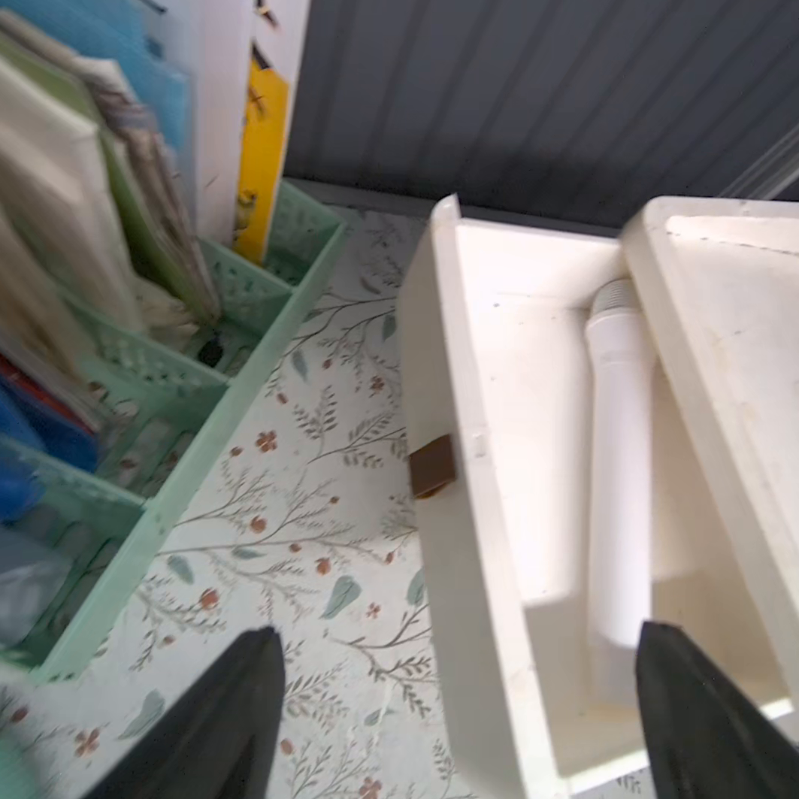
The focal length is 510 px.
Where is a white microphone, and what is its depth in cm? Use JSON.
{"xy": [622, 358], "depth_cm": 31.1}
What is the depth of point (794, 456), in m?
0.287
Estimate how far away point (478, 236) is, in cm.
28.4
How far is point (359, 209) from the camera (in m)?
0.543
